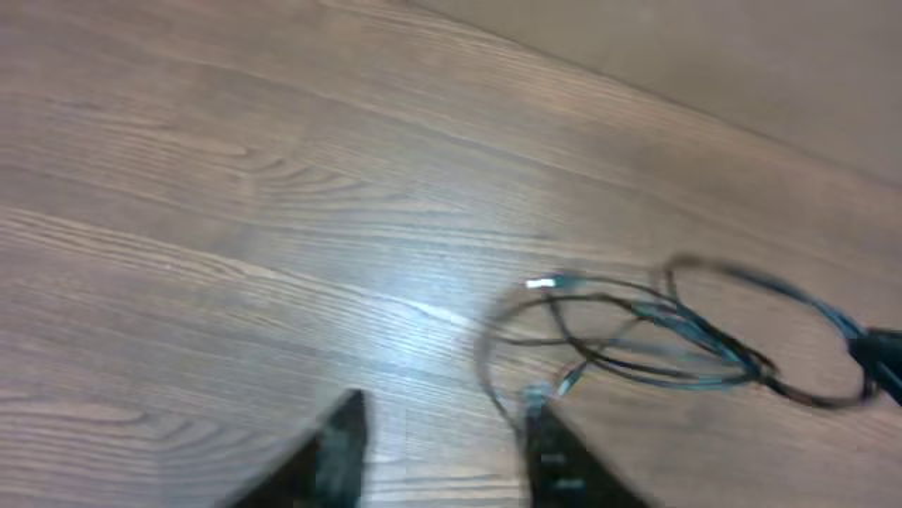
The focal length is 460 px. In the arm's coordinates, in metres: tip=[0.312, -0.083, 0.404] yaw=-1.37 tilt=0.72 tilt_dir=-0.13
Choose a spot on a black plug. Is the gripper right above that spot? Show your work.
Black plug: at (875, 350)
Going straight down, the gripper lands at: (341, 367)
Offset right in the image ≈ 0.278 m
Offset up in the image ≈ 0.018 m
Image right, in the arm's axes = (cos(yaw), sin(yaw)) = (cos(-1.37), sin(-1.37)) = (0.199, -0.980)
Image up, in the arm's axes = (-sin(yaw), cos(yaw)) = (0.980, 0.199)
Move = offset right × image right + offset up × image up = 0.278 × (0.199, -0.980) + 0.018 × (0.980, 0.199) = (0.073, -0.269) m
Target = tip + move = (0.312, -0.083) + (0.073, -0.269) = (0.385, -0.352) m
Length of the move = √(0.073² + (-0.269)²) = 0.279 m
Lined up (within 0.02 m)? 0.279 ≥ 0.02, so no
